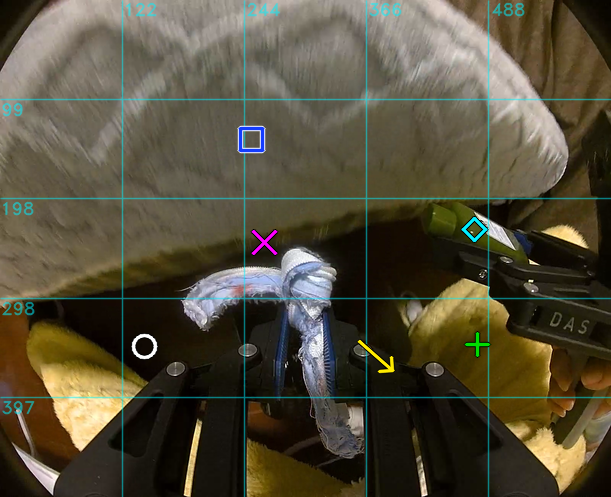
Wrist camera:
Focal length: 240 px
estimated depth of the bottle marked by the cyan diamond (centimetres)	11
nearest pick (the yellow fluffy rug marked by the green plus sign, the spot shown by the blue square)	spot shown by the blue square
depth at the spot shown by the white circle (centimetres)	31
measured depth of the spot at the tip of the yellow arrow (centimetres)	6
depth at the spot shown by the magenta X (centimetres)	19
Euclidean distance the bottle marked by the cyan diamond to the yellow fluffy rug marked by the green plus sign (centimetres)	21
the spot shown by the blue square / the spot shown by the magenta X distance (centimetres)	11
